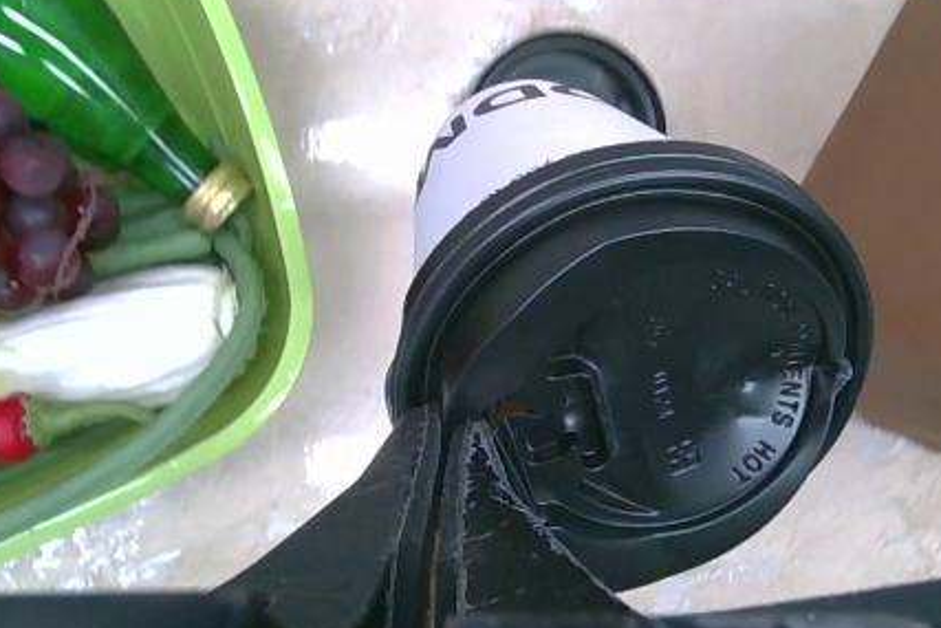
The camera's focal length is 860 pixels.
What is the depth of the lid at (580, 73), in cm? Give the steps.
Real size ≈ 7.4 cm
Opposite edges: (499, 57), (655, 89)
Size in the image = √((655 − 499)² + (89 − 57)²) = 159 px
Depth = focal length × real size ÷ size in the image = 860 × 7.4 ÷ 159 = 40.0 cm
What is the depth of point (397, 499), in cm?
10.2
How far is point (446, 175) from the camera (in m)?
0.174
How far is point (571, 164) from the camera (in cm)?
14.3
